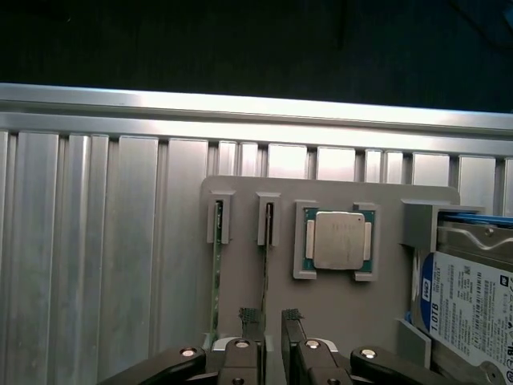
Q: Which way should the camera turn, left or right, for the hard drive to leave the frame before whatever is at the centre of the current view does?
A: left
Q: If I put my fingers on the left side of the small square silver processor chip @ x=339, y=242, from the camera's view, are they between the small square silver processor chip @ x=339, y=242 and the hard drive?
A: no
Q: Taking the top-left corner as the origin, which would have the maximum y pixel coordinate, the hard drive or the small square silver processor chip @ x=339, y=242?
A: the hard drive
